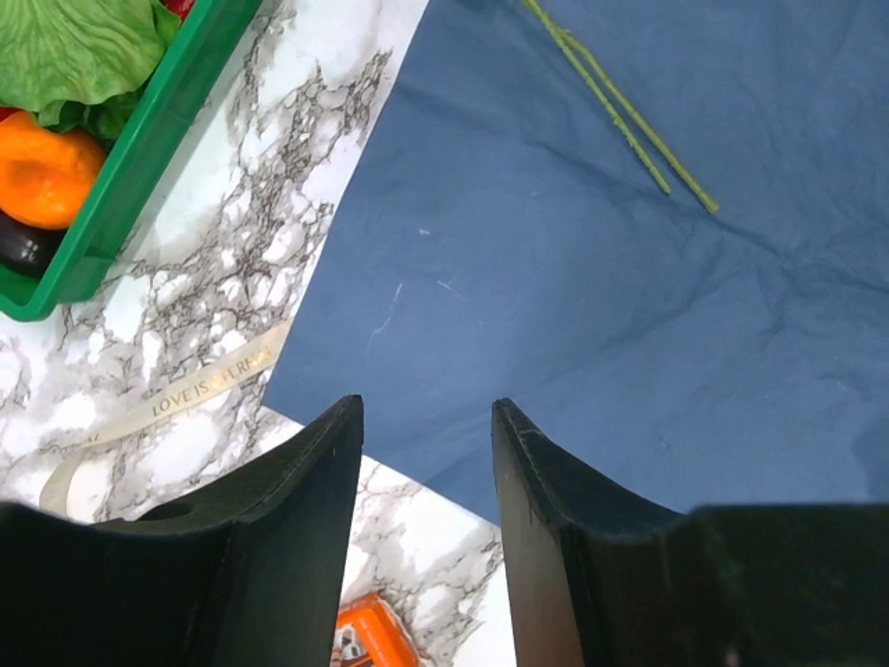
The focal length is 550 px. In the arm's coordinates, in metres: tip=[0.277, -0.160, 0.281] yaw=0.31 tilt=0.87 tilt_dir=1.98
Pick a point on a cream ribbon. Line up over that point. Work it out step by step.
Cream ribbon: at (257, 355)
Spot straight below the gripper: (482, 362)
Error right in the image ~ -0.179 m
Error up in the image ~ 0.005 m
Image right, in the arm's axes = (cos(yaw), sin(yaw)) = (cos(0.31), sin(0.31)) = (0.952, 0.305)
Image up, in the arm's axes = (-sin(yaw), cos(yaw)) = (-0.305, 0.952)
Move = error right * image right + error up * image up = -0.179 * (0.952, 0.305) + 0.005 * (-0.305, 0.952) = (-0.172, -0.050) m
Target = tip + move = (0.277, -0.160) + (-0.172, -0.050) = (0.105, -0.210) m
Distance to move = sqrt((-0.172)**2 + (-0.050)**2) = 0.179 m
Already lined up (within 0.02 m)? 0.179 >= 0.02, so no
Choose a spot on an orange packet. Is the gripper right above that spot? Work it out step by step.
Orange packet: at (368, 639)
Spot straight below the gripper: (482, 362)
Error right in the image ~ -0.086 m
Error up in the image ~ -0.210 m
Image right, in the arm's axes = (cos(yaw), sin(yaw)) = (cos(0.31), sin(0.31)) = (0.952, 0.305)
Image up, in the arm's axes = (-sin(yaw), cos(yaw)) = (-0.305, 0.952)
Move = error right * image right + error up * image up = -0.086 * (0.952, 0.305) + (-0.210) * (-0.305, 0.952) = (-0.018, -0.226) m
Target = tip + move = (0.277, -0.160) + (-0.018, -0.226) = (0.259, -0.386) m
Distance to move = sqrt((-0.018)**2 + (-0.226)**2) = 0.227 m
Lined up (within 0.02 m)? 0.227 >= 0.02, so no
